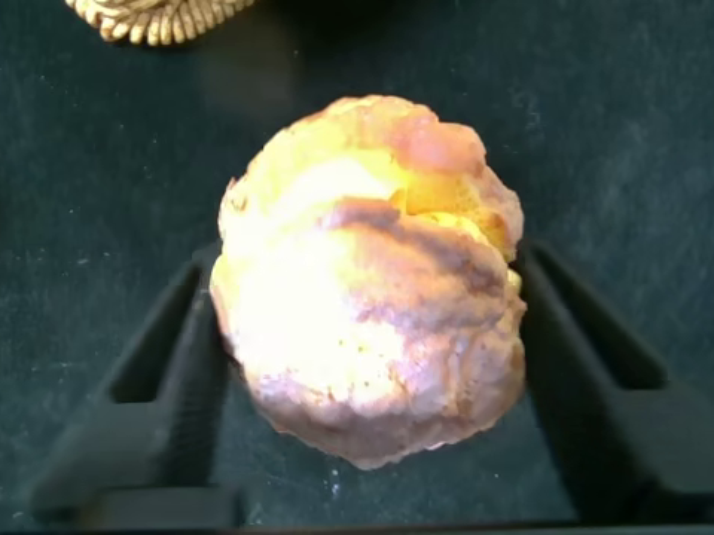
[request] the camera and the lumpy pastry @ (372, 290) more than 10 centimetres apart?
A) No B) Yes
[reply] A
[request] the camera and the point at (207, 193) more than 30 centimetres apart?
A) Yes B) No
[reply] B
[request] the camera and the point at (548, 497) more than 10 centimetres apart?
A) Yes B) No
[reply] A
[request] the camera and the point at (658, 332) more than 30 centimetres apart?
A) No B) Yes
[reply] A
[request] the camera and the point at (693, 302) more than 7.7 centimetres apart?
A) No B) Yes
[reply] B
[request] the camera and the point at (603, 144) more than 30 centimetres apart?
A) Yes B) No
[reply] B
